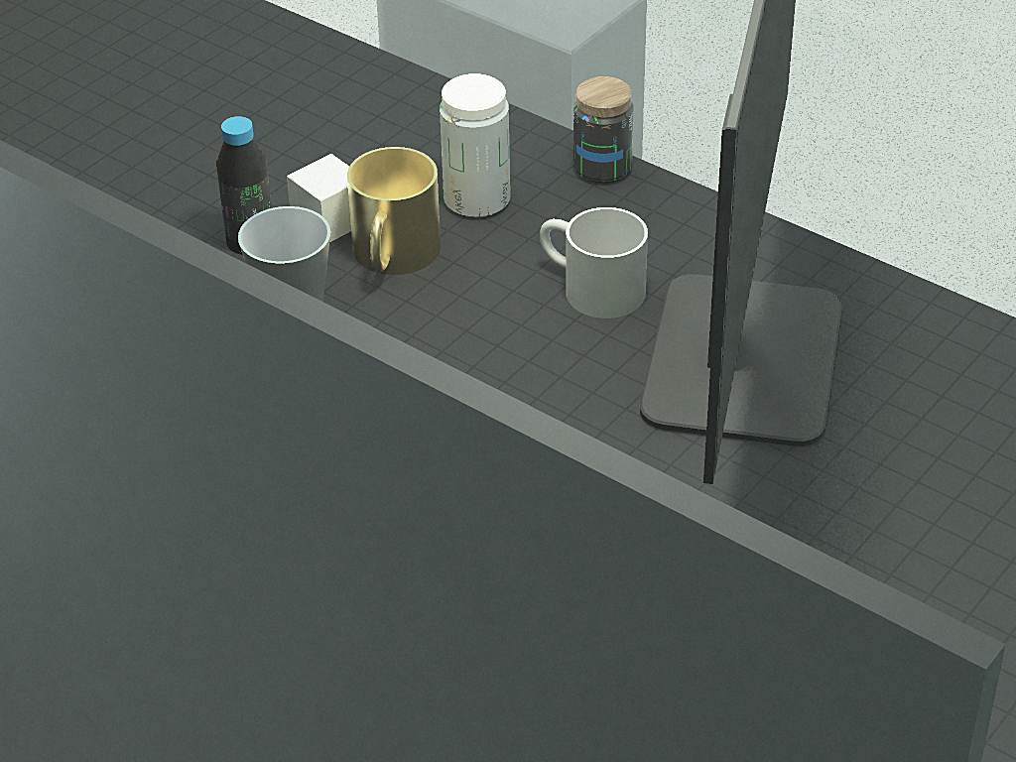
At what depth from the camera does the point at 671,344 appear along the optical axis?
203.9 cm

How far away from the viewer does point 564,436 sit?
1.167m

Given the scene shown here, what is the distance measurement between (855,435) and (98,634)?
713 millimetres

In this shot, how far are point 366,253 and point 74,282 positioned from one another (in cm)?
76.8

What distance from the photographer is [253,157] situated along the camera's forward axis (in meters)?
2.101

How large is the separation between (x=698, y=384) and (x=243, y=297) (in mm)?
803

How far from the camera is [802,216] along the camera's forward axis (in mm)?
3658

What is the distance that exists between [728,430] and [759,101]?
1.144 feet

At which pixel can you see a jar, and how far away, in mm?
[475,145], 2139 mm

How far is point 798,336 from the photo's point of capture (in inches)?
80.48

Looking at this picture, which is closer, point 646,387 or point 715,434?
point 715,434

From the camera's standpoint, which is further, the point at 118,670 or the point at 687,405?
the point at 687,405

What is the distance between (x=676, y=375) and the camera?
2.006m

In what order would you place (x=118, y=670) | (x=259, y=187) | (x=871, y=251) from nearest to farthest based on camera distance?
(x=118, y=670)
(x=259, y=187)
(x=871, y=251)

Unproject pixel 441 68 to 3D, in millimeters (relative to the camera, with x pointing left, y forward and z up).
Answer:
(112, 3603, 522)

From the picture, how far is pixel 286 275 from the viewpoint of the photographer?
2.033 meters

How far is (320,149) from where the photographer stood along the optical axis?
2.300m

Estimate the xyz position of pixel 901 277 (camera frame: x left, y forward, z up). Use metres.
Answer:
(-0.388, 2.124, 0.102)

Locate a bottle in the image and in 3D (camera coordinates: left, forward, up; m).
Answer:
(241, 178), at (0.260, 2.103, 0.198)
